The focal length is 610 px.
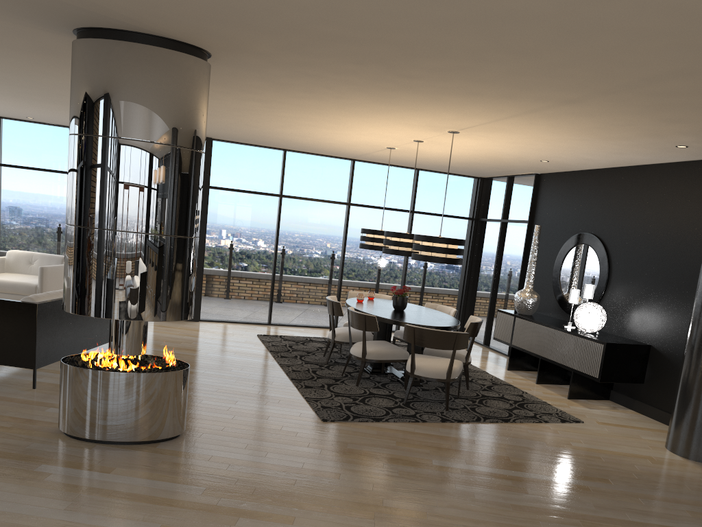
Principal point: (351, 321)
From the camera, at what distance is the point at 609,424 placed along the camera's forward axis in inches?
241

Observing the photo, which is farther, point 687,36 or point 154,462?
point 154,462

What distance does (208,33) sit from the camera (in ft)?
12.0

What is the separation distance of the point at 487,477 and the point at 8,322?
416 cm

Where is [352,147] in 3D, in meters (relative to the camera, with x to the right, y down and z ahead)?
(0.01, -2.36, 8.23)

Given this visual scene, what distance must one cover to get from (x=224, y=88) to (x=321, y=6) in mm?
2489

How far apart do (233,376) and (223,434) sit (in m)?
1.74

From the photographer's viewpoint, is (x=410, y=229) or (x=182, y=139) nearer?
(x=182, y=139)

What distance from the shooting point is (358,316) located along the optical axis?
6.38 metres

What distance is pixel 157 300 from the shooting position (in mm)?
4139

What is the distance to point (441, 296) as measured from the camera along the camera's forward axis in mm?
10438

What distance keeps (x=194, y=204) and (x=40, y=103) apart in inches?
178

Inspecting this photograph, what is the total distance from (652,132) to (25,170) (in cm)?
874

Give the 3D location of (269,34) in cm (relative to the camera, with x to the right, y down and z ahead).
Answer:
(-48, -169, 356)

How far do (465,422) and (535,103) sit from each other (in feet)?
9.29

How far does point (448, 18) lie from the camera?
2.97m

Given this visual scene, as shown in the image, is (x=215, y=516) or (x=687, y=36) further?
(x=215, y=516)

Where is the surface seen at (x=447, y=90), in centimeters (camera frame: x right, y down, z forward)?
(71, -169, 445)

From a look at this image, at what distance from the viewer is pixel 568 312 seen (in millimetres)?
7939

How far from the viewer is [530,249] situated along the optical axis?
8162 mm

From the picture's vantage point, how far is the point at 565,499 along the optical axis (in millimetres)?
4153

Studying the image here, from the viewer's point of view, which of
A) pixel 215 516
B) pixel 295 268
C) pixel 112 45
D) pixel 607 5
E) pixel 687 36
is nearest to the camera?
pixel 607 5

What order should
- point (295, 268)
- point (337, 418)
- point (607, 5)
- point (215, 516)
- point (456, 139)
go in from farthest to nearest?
point (295, 268) > point (456, 139) > point (337, 418) > point (215, 516) > point (607, 5)
